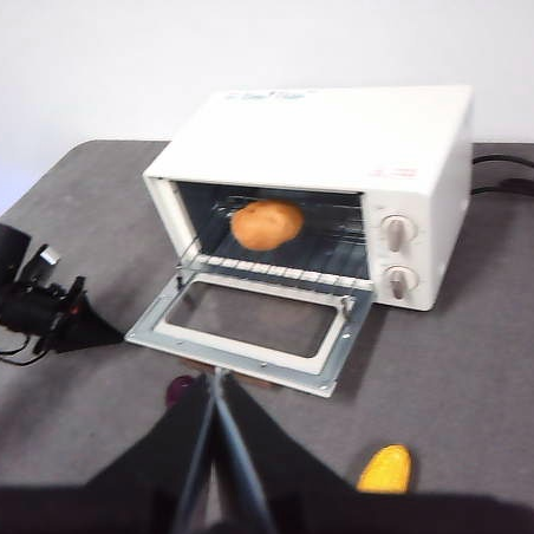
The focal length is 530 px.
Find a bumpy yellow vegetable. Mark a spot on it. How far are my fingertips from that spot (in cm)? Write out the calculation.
Where the fingertips would meet: pixel (219, 384), depth ≈ 13.4 cm
Bumpy yellow vegetable: pixel (385, 469), depth ≈ 50.7 cm
Forward = object depth − fingertip depth = 50.7 − 13.4 = 37.3 cm
Right of the fingertips ≈ 15.7 cm
Down from the fingertips ≈ 15.2 cm
Total distance = √(forward² + right² + down²) = √(37.3² + 15.7² + 15.2²) = 43.2 cm
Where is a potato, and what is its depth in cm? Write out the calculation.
Position in the image: (267, 223)
Edge pixels: (230, 225), (303, 225)
Size in the image = 303 − 230 = 73 px
Physical size ≈ 9.2 cm
Depth = focal length × physical size / size in the image = 530 × 9.2 / 73 = 66.8 cm
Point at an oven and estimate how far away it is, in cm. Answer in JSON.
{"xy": [329, 124], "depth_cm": 64.2}
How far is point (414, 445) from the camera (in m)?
0.555
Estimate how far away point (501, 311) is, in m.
0.637
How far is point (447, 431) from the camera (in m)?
0.556
